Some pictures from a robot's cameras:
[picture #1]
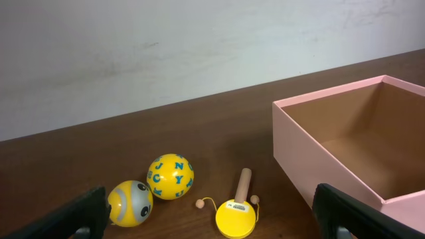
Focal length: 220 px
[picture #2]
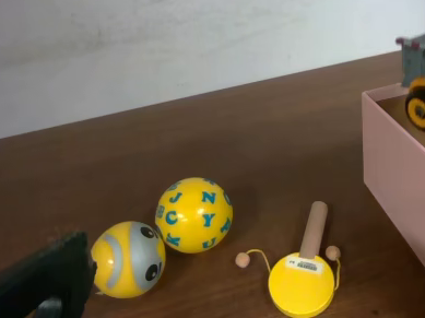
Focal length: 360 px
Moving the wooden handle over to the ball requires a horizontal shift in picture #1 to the left.
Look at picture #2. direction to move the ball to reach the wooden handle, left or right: right
